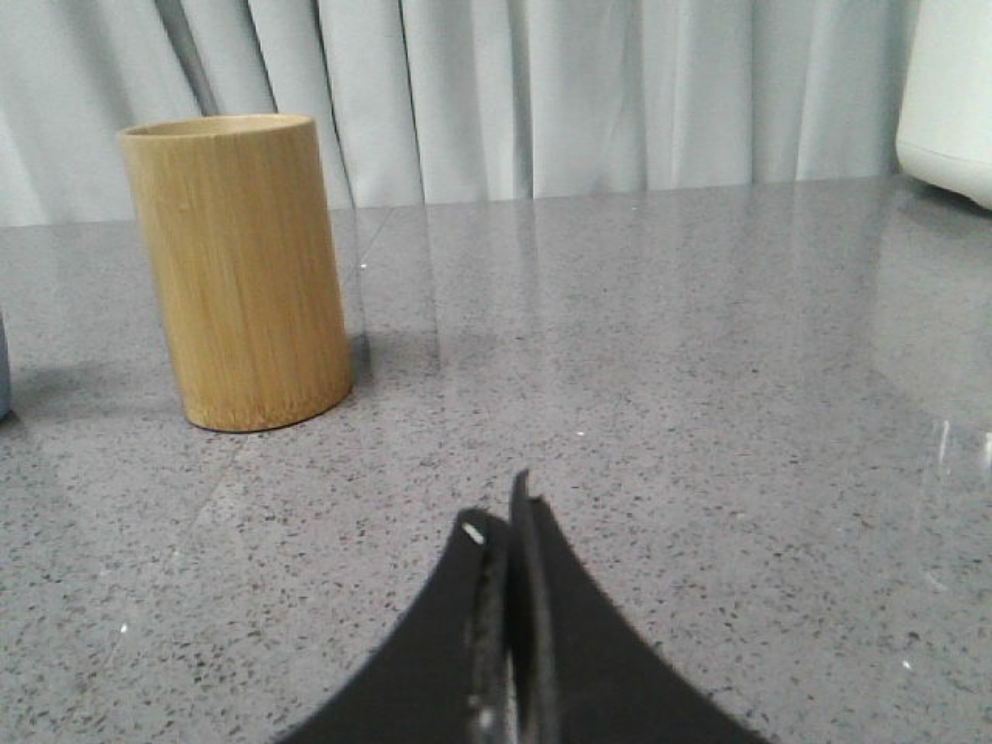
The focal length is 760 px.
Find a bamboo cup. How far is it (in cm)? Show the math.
Position in the image: (225, 186)
Endpoints: (156, 285), (334, 257)
Span in pixels = √((334 − 156)² + (285 − 257)²) = 180 px
Actual span ≈ 7.6 cm
Distance from the camera = focal length × actual span / span in pixels = 760 × 7.6 / 180 = 32.1 cm
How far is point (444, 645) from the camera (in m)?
0.077
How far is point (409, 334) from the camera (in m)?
0.446
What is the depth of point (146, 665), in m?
0.222
